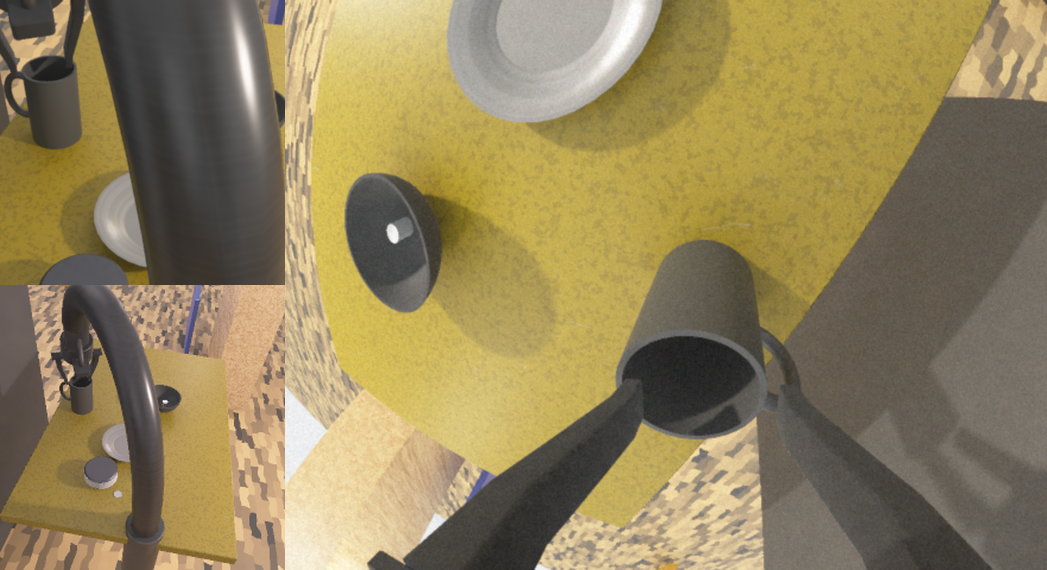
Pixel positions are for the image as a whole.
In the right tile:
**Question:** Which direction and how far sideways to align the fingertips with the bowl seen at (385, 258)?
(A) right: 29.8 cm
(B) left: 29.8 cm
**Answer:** (B)

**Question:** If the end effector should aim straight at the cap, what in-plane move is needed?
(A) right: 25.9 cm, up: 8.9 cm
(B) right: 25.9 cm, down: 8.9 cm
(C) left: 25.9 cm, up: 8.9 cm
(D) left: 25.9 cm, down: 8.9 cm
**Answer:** (C)

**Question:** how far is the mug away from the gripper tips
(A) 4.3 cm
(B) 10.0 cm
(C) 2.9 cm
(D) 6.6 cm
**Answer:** (D)

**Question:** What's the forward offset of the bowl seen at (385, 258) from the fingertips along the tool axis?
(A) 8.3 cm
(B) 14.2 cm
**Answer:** (A)

